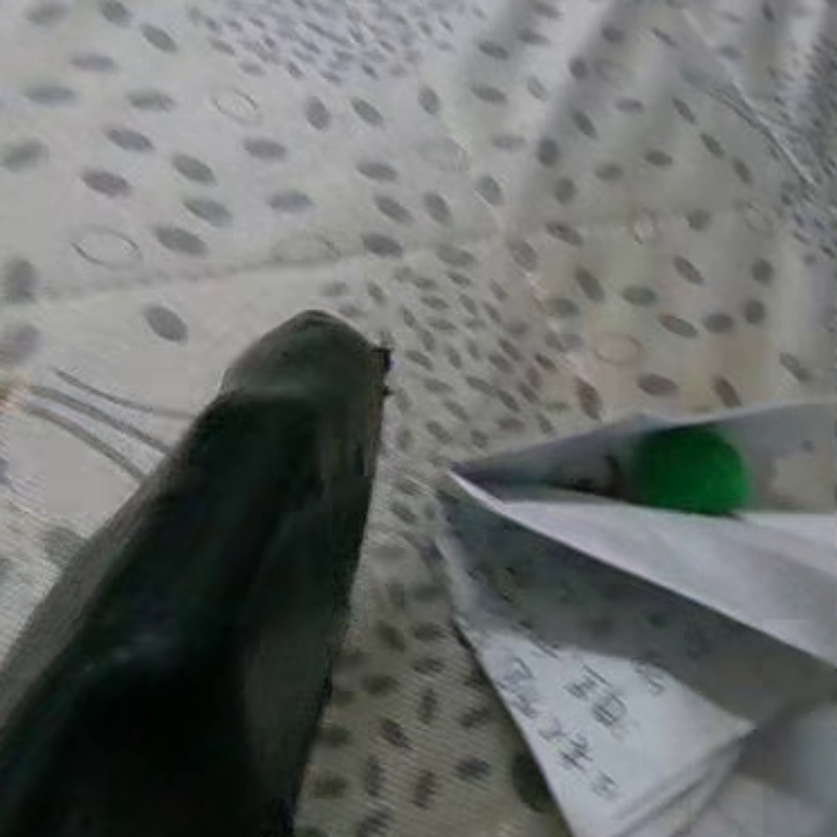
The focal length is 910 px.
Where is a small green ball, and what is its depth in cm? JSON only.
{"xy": [687, 470], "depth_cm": 15.4}
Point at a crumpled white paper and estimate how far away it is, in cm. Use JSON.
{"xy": [672, 580], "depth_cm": 13.4}
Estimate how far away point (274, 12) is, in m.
0.20
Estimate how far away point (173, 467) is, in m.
0.07
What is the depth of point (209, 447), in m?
0.07
